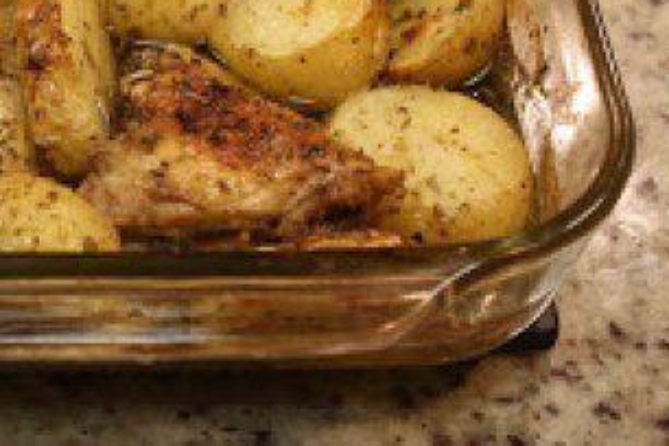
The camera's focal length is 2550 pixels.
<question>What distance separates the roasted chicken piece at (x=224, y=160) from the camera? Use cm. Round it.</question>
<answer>about 55 centimeters</answer>
